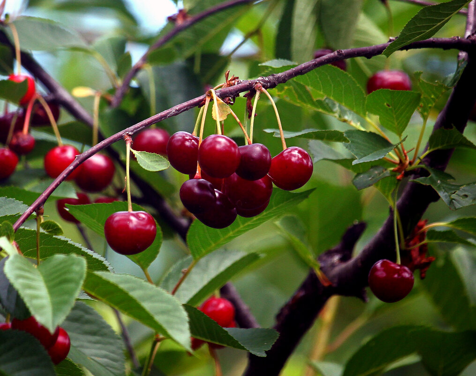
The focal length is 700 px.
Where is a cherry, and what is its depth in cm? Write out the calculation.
Pixel: (130, 231)
Edge pixels: (104, 234), (156, 228)
Apparent size = √((156 − 104)² + (234 − 228)²) = 52 px
Physical size ≈ 1.9 cm
Depth = focal length × physical size ÷ apparent size = 700 × 1.9 ÷ 52 = 25.6 cm
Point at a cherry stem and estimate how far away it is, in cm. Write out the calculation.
Pixel: (277, 117)
Edge pixels: (261, 86), (287, 148)
Apparent size = √((287 − 261)² + (148 − 86)²) = 67 px
Physical size ≈ 2.5 cm
Depth = focal length × physical size ÷ apparent size = 700 × 2.5 ÷ 67 = 26.1 cm
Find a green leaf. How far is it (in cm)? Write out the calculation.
Pixel: (241, 225)
Edge pixels: (189, 247), (312, 190)
Apparent size = √((312 − 189)² + (247 − 190)²) = 136 px
Physical size ≈ 6.1 cm
Depth = focal length × physical size ÷ apparent size = 700 × 6.1 ÷ 136 = 31.4 cm
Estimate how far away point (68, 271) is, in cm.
21.4
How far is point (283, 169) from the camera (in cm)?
26.1
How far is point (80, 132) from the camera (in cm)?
41.6
